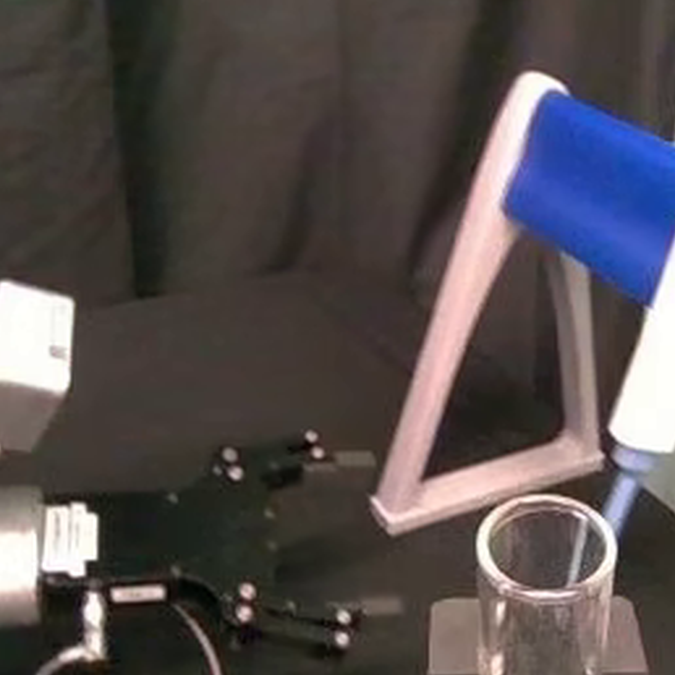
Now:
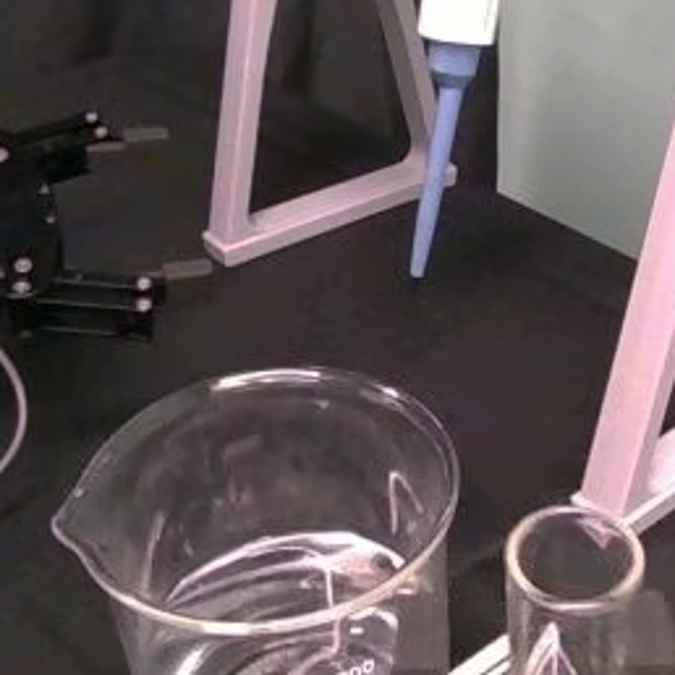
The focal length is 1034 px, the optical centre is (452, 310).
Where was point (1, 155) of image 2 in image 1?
[236, 474]
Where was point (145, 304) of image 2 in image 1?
[342, 638]
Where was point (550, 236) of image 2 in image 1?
out of view
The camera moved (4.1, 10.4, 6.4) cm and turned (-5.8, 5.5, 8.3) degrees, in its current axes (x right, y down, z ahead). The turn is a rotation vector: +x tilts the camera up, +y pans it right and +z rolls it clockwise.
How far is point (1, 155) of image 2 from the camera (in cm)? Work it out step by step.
Same point in image 1: (236, 474)
Lens distortion: small
With the camera's turn undone = (236, 474) rotated by (5.8, -5.5, -8.3) degrees = (153, 408)
Shift in y = 408 - 155 = 253 px
Pixels from centre = 408 - 310 = 98 px
Depth = (focal length · move down - pixels from centre · move ahead) / shift = (1034 · 10.4 - 98 · 6.4) / 253 = (10753.6 - 627.2) / 253 = 10126.4 / 253 = 40.0 cm
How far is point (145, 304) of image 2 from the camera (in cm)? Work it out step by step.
Same point in image 1: (342, 638)
Lens distortion: small
With the camera's turn undone = (342, 638) rotated by (5.8, -5.5, -8.3) degrees = (286, 549)
Shift in y = 549 - 304 = 245 px
Pixels from centre = 549 - 310 = 239 px
Depth = (focal length · move down - pixels from centre · move ahead) / shift = (1034 · 10.4 - 239 · 6.4) / 245 = (10753.6 - 1529.6) / 245 = 9224 / 245 = 37.6 cm
